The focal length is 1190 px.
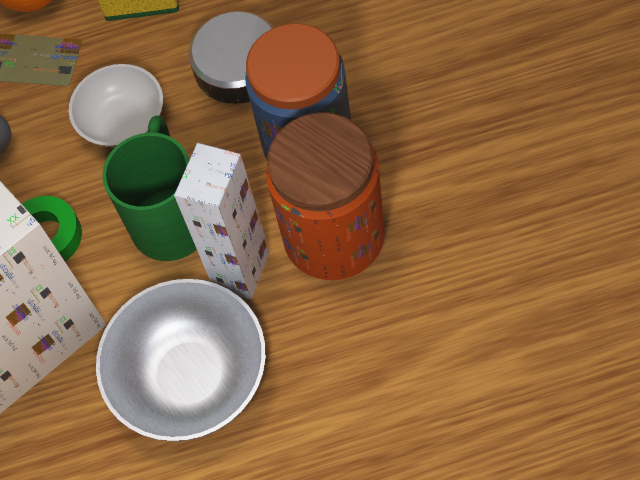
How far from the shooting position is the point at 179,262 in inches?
40.71

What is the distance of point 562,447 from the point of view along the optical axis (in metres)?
0.933

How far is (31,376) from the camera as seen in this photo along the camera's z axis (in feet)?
3.220

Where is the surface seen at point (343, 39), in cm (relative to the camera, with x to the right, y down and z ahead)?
(2.2, -18.9, 112.1)

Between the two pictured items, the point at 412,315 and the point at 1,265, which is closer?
the point at 1,265

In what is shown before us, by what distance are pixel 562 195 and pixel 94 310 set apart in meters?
0.410

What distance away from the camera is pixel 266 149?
3.407 feet

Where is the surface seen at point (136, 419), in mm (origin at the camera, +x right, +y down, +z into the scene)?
(-147, 143, 952)

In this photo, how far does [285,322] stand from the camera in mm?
1001

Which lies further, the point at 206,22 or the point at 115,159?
the point at 206,22

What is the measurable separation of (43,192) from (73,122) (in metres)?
0.069

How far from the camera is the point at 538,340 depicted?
3.195 feet

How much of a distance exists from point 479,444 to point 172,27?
49.7cm

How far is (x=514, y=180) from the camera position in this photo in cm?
104.0

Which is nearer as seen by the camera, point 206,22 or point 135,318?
point 135,318

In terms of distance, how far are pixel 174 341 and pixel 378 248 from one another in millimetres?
188

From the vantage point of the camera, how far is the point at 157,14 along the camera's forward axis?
3.778ft
